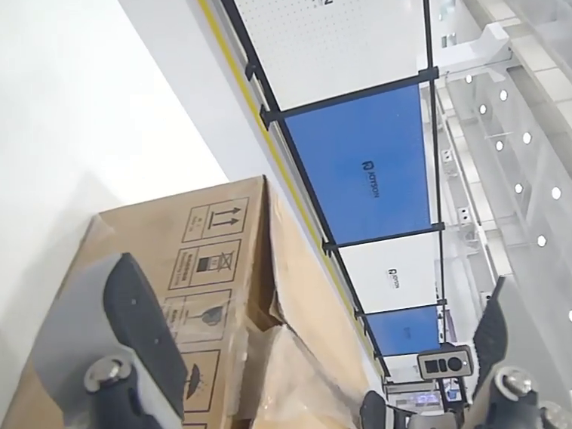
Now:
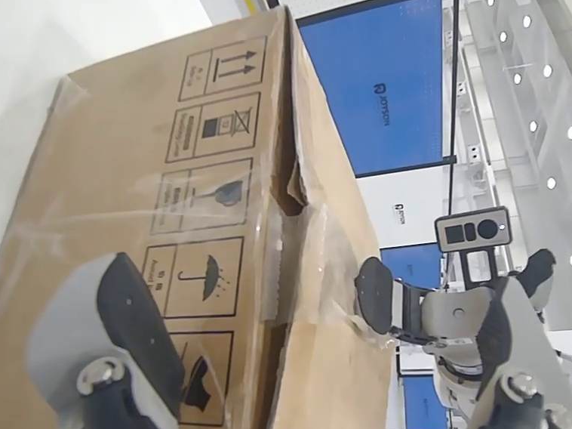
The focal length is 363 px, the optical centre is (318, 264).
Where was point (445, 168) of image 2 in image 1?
[434, 234]
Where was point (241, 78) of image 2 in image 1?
[228, 228]
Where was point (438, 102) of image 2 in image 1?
[422, 174]
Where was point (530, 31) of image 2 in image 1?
[508, 103]
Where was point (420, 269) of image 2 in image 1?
[418, 331]
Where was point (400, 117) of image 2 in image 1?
[388, 188]
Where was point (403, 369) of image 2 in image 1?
out of view
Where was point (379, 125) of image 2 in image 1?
[370, 196]
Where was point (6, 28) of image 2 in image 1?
[49, 184]
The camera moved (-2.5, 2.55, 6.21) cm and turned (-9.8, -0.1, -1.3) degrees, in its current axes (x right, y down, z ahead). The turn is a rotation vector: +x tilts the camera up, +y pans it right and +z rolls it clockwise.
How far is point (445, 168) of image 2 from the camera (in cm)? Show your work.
Same point in image 1: (434, 234)
Lens distortion: small
Corrected for the turn = (434, 234) rotated by (9.8, 0.1, 1.3) degrees = (439, 173)
Disparity in x = 439 - 445 = -6 px, too small to triangulate
Estimated depth: about 306.1 cm
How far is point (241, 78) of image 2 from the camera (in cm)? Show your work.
Same point in image 1: (228, 228)
Lens distortion: small
Corrected for the turn = (228, 228) rotated by (9.8, 0.1, 1.3) degrees = (227, 161)
Disparity in y = 161 - 78 = 83 px
Pixels from centre = 161 - 264 = -103 px
Depth = (focal length * move down - pixels from centre * move ahead) / disparity = (363 * 2.55 - (-103) * 6.21) / 83 = (925.65 - (-639.63)) / 83 = 1565.28 / 83 = 18.9 cm
